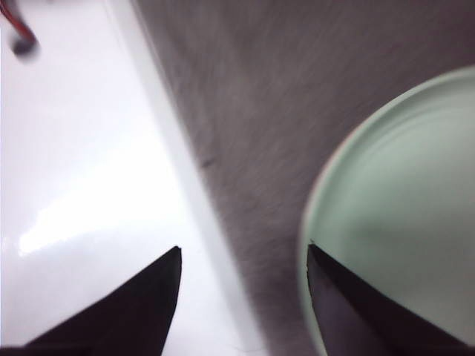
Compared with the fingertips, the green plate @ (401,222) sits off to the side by 9.9 centimeters to the right.
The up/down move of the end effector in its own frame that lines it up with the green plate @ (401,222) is 3.2 centimeters down.
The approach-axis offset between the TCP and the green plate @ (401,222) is 8.4 centimeters.
